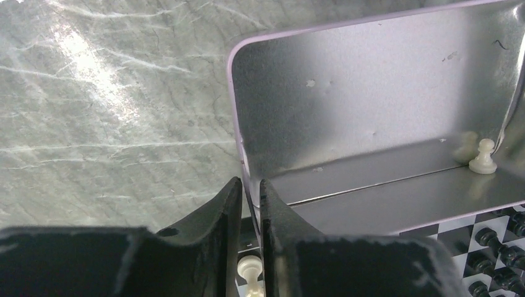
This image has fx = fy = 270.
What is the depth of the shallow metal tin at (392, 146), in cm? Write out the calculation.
True size ≈ 13.1 cm
Endpoints: (372, 17), (406, 227)
Size in the image = √((406 - 372)² + (227 - 17)²) = 213 px
Depth = focal length × true size / size in the image = 270 × 13.1 / 213 = 16.6 cm
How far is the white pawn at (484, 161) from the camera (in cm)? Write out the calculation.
True size ≈ 2.5 cm
Endpoints: (479, 173), (494, 142)
Size in the image = √((494 - 479)² + (173 - 142)²) = 34 px
Depth = focal length × true size / size in the image = 270 × 2.5 / 34 = 19.9 cm
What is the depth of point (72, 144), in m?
0.152
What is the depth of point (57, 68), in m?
0.135
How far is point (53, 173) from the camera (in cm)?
15.7
